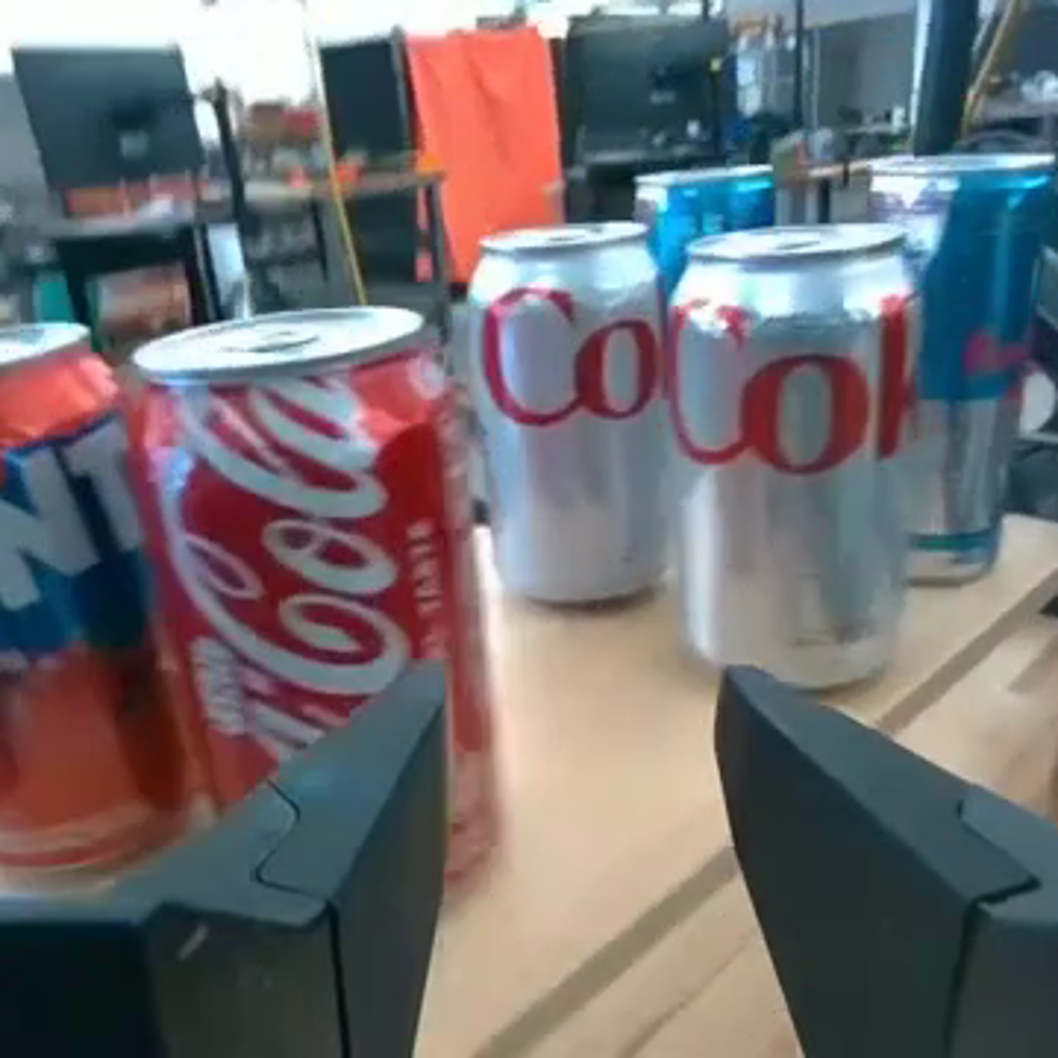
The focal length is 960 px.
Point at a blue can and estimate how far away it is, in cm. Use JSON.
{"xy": [971, 201], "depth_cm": 27.4}
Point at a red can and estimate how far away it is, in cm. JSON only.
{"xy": [304, 427], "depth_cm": 16.1}
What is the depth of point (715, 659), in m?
0.28
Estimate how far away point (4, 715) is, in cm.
20.6
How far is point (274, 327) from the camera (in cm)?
19.5
